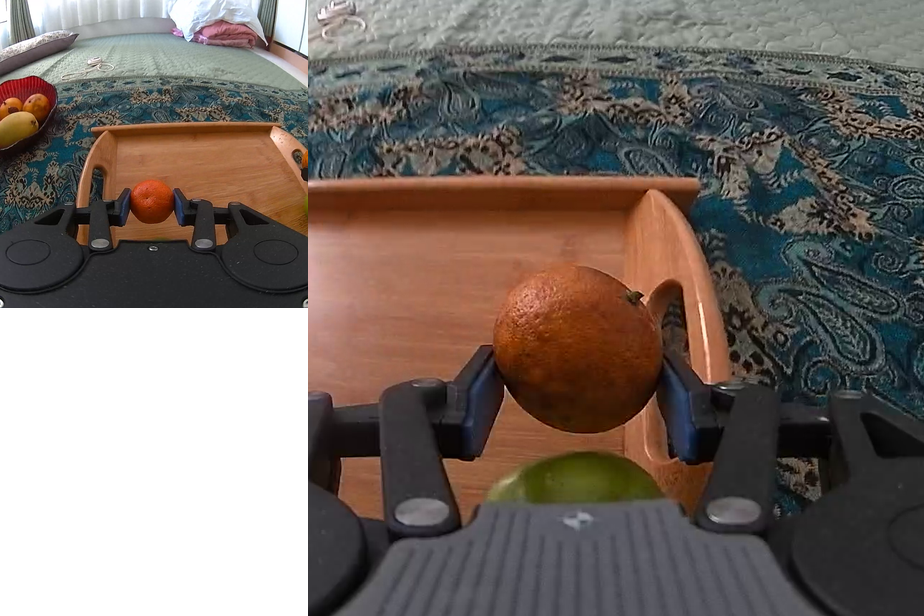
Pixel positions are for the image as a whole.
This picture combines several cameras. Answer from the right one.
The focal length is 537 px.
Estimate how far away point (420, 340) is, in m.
0.238
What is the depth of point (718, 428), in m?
0.093
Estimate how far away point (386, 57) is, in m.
0.530
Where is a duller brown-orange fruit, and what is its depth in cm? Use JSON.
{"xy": [578, 347], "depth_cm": 12.1}
